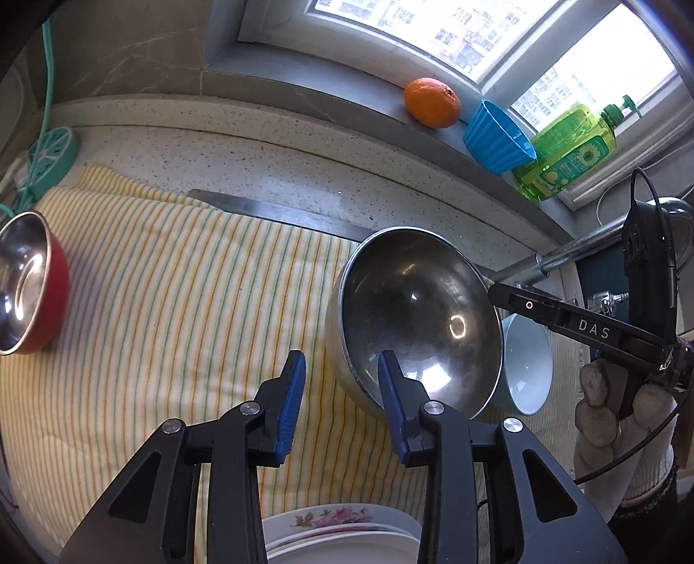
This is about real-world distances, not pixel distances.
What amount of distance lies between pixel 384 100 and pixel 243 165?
192 mm

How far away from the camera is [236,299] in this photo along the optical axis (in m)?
0.193

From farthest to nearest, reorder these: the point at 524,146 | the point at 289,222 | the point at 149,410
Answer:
the point at 524,146
the point at 289,222
the point at 149,410

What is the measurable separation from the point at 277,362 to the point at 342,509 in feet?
0.401

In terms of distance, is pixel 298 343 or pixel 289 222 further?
pixel 289 222

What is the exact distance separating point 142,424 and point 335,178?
32.4 cm

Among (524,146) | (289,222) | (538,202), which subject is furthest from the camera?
(538,202)

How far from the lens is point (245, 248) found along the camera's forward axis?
8.26 inches

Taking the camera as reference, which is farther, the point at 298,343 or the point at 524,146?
the point at 524,146

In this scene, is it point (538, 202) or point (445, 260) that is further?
point (538, 202)

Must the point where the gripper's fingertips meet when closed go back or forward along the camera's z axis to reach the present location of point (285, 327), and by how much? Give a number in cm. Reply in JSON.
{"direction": "forward", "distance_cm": 6.9}

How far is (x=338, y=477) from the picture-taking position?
174 millimetres

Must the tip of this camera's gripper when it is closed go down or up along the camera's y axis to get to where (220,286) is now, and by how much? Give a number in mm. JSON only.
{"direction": "up", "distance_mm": 36}

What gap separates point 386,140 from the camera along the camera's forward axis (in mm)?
296

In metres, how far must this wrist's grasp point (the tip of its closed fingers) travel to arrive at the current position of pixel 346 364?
0.004

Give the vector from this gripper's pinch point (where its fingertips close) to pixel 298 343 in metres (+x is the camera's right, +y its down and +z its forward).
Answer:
(-0.033, 0.007, 0.068)

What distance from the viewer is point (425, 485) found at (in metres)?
0.196

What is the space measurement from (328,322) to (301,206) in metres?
0.173

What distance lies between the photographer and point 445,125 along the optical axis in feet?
0.881

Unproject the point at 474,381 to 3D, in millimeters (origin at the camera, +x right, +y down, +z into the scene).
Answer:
(102, 72, 179)

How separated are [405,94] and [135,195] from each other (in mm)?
330

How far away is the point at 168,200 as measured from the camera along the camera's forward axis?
0.695 ft

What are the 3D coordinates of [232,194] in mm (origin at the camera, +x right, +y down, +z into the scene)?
(-116, -100, 254)

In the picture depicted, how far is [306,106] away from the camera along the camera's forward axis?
25.4 centimetres

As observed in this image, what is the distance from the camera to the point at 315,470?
171 millimetres

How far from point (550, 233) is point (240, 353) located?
575 mm

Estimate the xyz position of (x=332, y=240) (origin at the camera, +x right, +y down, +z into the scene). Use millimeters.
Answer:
(-8, -44, 242)
